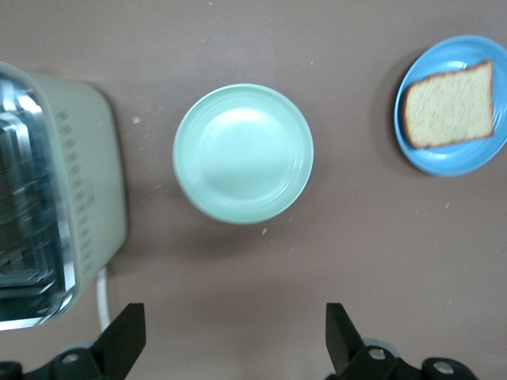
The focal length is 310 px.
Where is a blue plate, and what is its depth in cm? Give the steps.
Pixel: (456, 53)
Edge pixels: (450, 38), (450, 176)
Apparent size = 176 - 38 = 138 px
True size ≈ 20.2 cm
Depth = focal length * true size / apparent size = 310 * 20.2 / 138 = 45.4 cm
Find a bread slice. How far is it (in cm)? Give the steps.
Pixel: (447, 106)
Edge pixels: (402, 114), (491, 98)
Apparent size = sqrt((491 - 402)^2 + (114 - 98)^2) = 90 px
True size ≈ 13.6 cm
Depth = focal length * true size / apparent size = 310 * 13.6 / 90 = 46.8 cm
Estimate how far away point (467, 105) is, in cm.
45.3
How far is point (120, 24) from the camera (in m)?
0.406
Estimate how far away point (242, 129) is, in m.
0.448
